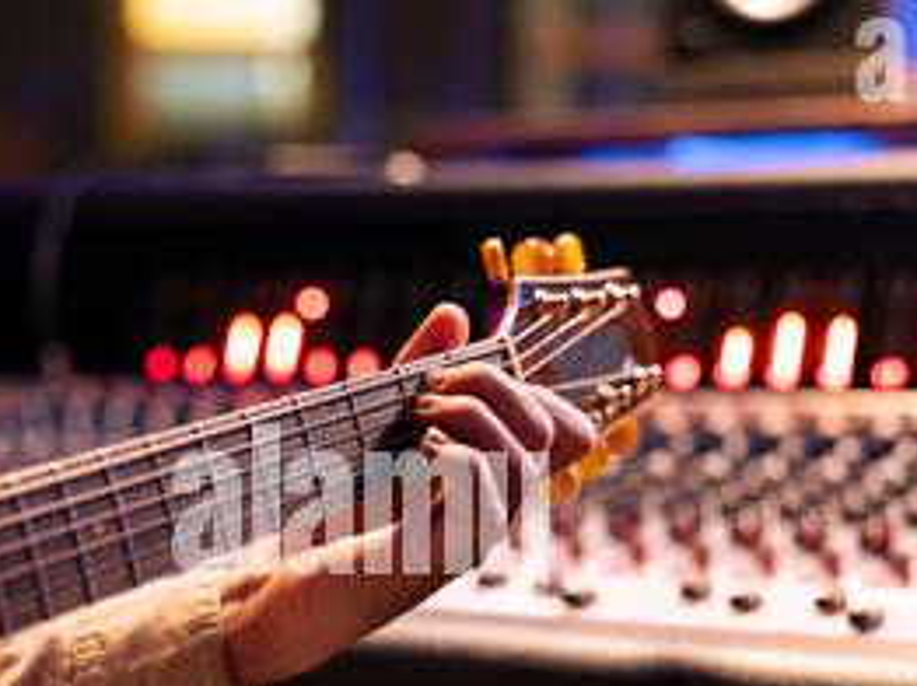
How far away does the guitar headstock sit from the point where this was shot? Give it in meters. 1.50 meters
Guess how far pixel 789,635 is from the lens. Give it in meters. 1.52 meters
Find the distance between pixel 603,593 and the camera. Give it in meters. 1.60 meters
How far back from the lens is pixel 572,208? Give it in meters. 1.91 meters
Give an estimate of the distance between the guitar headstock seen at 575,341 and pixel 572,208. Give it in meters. 0.42 meters
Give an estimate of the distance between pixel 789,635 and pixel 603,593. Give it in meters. 0.12 meters
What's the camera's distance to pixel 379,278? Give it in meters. 1.97 meters
